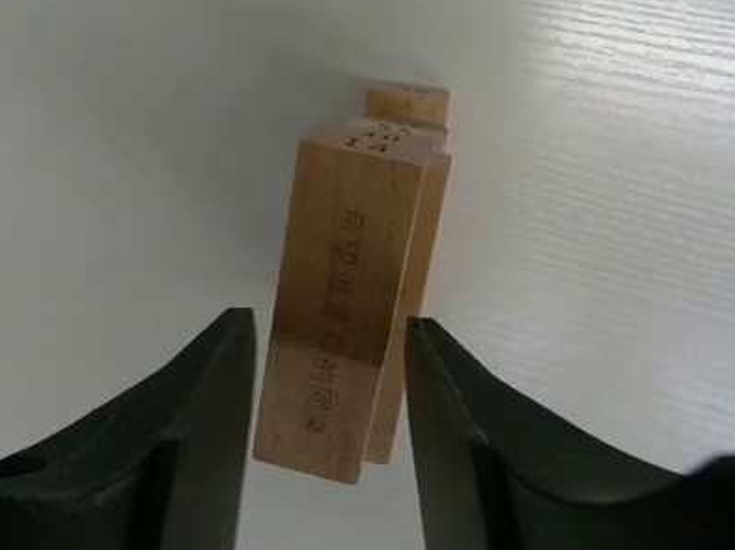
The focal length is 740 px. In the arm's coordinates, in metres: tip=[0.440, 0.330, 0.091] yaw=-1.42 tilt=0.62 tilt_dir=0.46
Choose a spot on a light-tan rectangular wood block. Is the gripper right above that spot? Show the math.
Light-tan rectangular wood block: pixel (344, 304)
Spot straight below the gripper: (326, 322)
Error right in the image ≈ 0.004 m
Error up in the image ≈ 0.004 m
Image right, in the arm's axes = (cos(yaw), sin(yaw)) = (cos(-1.42), sin(-1.42)) = (0.150, -0.989)
Image up, in the arm's axes = (-sin(yaw), cos(yaw)) = (0.989, 0.150)
Move = error right × image right + error up × image up = 0.004 × (0.150, -0.989) + 0.004 × (0.989, 0.150) = (0.005, -0.003) m
New position = tip + move = (0.440, 0.330) + (0.005, -0.003) = (0.445, 0.327) m
Distance to move = √(0.005² + (-0.003)²) = 0.006 m
Lined up (within 0.02 m)? 0.006 < 0.02, so yes
